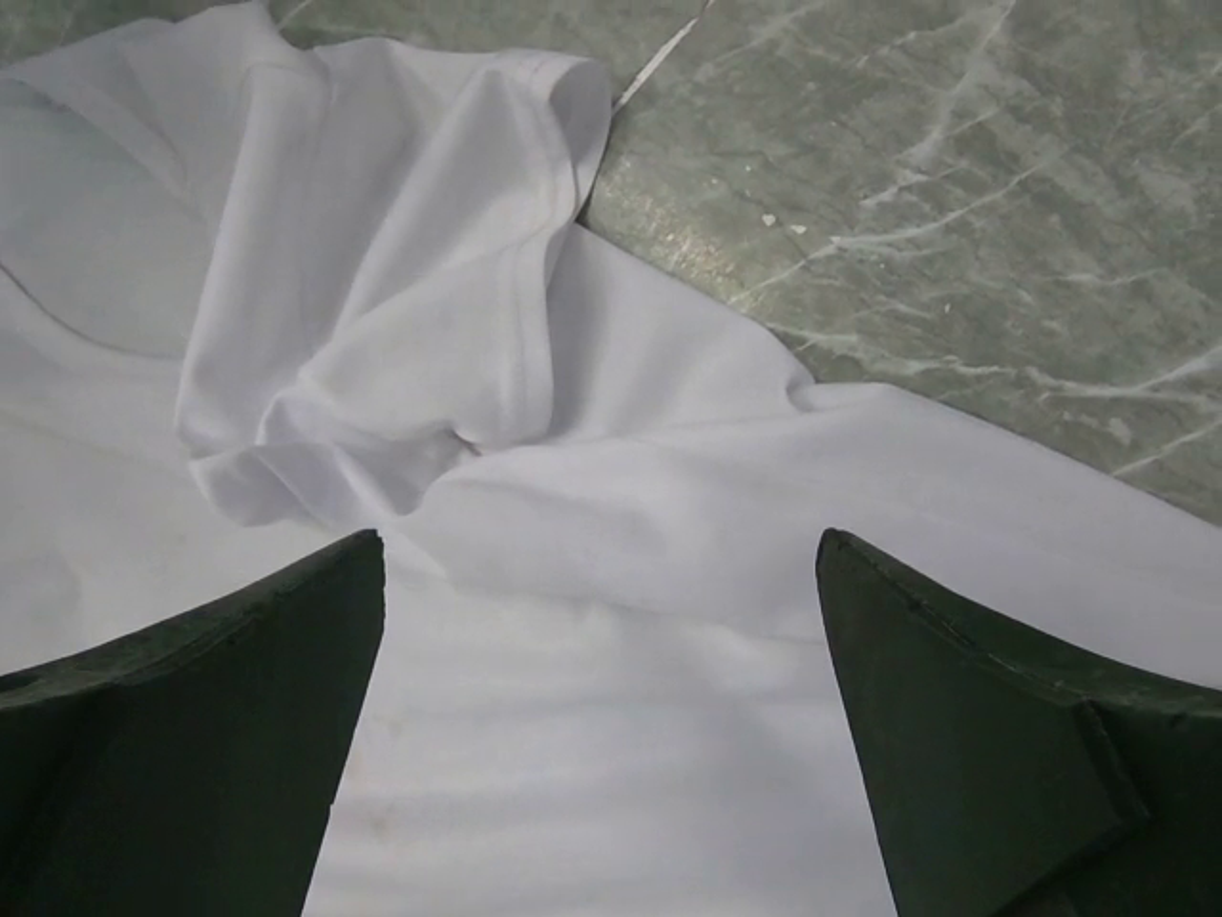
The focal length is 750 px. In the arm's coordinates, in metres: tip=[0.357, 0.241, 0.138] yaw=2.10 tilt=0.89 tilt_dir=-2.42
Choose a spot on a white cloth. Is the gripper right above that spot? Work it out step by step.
White cloth: pixel (600, 472)
Where the gripper would land: (684, 508)
Gap right in the picture ≈ -0.029 m
Gap up in the picture ≈ 0.011 m
Picture right, in the arm's axes = (cos(yaw), sin(yaw)) = (cos(2.10), sin(2.10)) = (-0.505, 0.863)
Picture up, in the arm's axes = (-sin(yaw), cos(yaw)) = (-0.863, -0.505)
Move = gap right × picture right + gap up × picture up = -0.029 × (-0.505, 0.863) + 0.011 × (-0.863, -0.505) = (0.005, -0.031) m
Goal = tip + move = (0.357, 0.241) + (0.005, -0.031) = (0.362, 0.210) m
Distance to move = √(0.005² + (-0.031)²) = 0.031 m
Lined up (within 0.02 m)? 0.031 ≥ 0.02, so no
